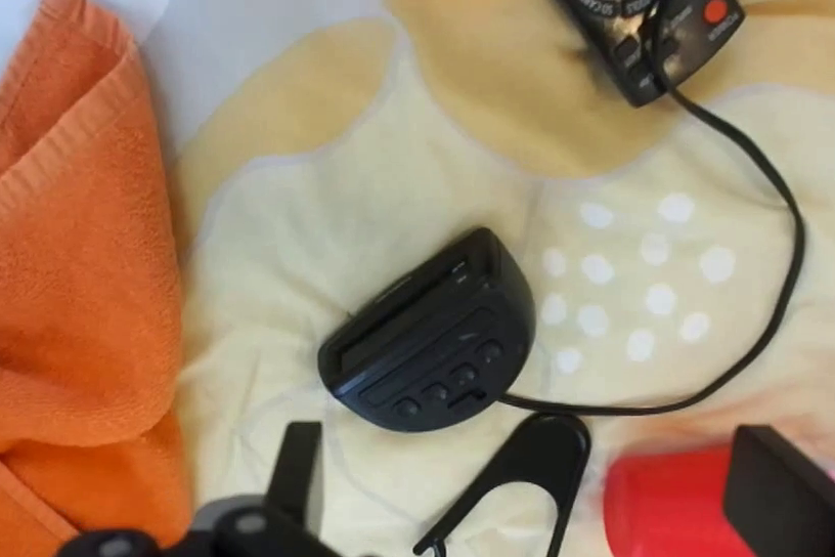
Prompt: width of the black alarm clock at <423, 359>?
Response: roughly 95 mm

